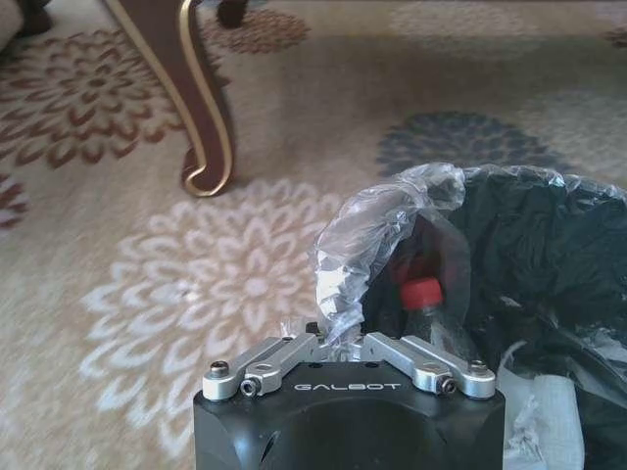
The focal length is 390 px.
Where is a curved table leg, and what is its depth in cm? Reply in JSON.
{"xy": [162, 26], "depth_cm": 44.7}
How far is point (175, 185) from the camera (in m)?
0.672
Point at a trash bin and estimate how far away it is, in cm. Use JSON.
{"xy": [454, 219], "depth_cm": 21.2}
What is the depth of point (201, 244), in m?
0.591
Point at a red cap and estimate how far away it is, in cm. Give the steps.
Location: (418, 293)
Endpoints: (401, 297), (440, 290)
Size in the image = sqrt((440 - 401)**2 + (297 - 290)**2) = 40 px
Physical size ~ 2.1 cm
Depth = focal length * physical size / size in the image = 390 * 2.1 / 40 = 20.5 cm
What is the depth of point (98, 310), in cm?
51.2
